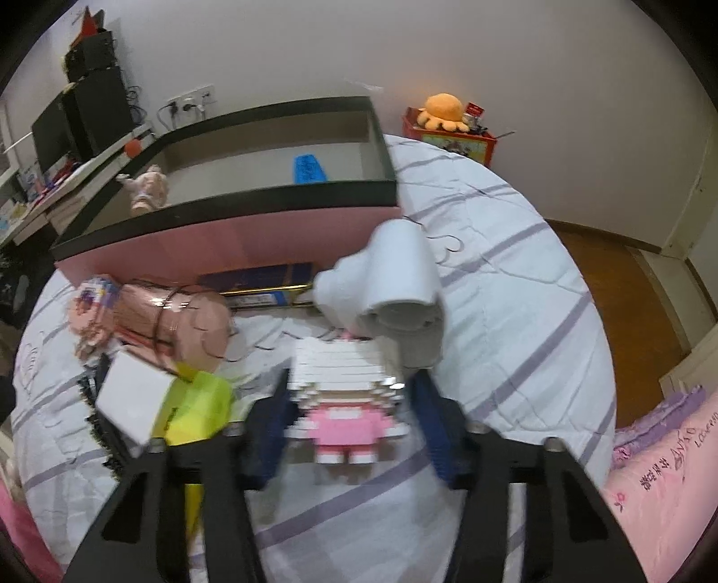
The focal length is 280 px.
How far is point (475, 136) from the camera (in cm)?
77.0
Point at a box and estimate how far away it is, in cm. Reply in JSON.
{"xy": [472, 146], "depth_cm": 80.6}
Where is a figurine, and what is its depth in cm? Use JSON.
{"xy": [345, 385], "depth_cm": 9.7}
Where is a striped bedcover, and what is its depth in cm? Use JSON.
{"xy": [527, 357], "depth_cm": 12.1}
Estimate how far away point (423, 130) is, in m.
0.775
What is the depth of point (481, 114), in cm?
83.1
